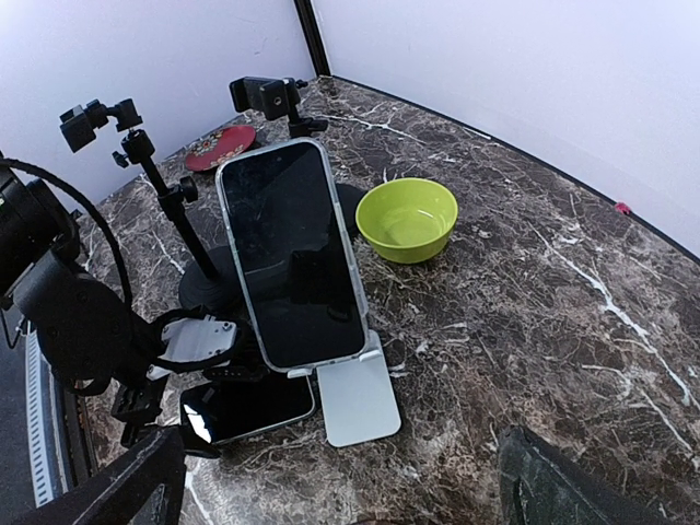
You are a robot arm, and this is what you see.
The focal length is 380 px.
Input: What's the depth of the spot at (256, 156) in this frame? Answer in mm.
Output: Somewhere near 233 mm.
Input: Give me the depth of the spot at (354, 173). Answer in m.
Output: Close to 0.558 m.
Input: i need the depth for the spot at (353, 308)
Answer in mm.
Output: I'd say 247 mm.
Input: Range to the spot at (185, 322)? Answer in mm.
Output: The spot at (185, 322) sits about 297 mm away.
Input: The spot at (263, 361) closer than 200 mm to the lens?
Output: Nope.
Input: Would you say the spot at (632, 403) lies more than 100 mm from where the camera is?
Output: Yep.
